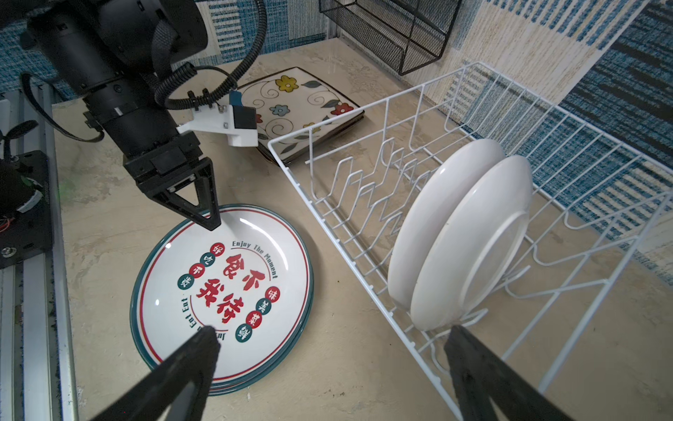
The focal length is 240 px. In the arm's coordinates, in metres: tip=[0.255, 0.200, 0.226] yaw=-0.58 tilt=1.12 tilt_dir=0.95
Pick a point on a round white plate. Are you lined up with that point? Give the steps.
Round white plate: at (475, 158)
Spot straight below the gripper: (313, 378)
Offset right in the image ≈ 0.130 m
Offset up in the image ≈ 0.140 m
Image right, in the arm's axes = (cos(yaw), sin(yaw)) = (cos(-0.58), sin(-0.58)) = (0.836, -0.548)
Image up, in the arm's axes = (-sin(yaw), cos(yaw)) = (0.548, 0.836)
Move = offset right * image right + offset up * image up = 0.130 * (0.836, -0.548) + 0.140 * (0.548, 0.836) = (0.185, 0.046) m
Goal = tip + move = (0.255, 0.200) + (0.185, 0.046) = (0.440, 0.246) m
Length of the move = sqrt(0.185^2 + 0.046^2) = 0.191 m
Lined up (within 0.02 m)? 0.191 >= 0.02, so no
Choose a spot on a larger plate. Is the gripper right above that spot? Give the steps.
Larger plate: at (230, 278)
Spot straight below the gripper: (313, 378)
Offset right in the image ≈ -0.110 m
Offset up in the image ≈ 0.098 m
Image right, in the arm's axes = (cos(yaw), sin(yaw)) = (cos(-0.58), sin(-0.58)) = (0.836, -0.548)
Image up, in the arm's axes = (-sin(yaw), cos(yaw)) = (0.548, 0.836)
Move = offset right * image right + offset up * image up = -0.110 * (0.836, -0.548) + 0.098 * (0.548, 0.836) = (-0.038, 0.142) m
Goal = tip + move = (0.255, 0.200) + (-0.038, 0.142) = (0.217, 0.342) m
Length of the move = sqrt((-0.038)^2 + 0.142^2) = 0.147 m
Lined up (within 0.02 m)? 0.147 >= 0.02, so no
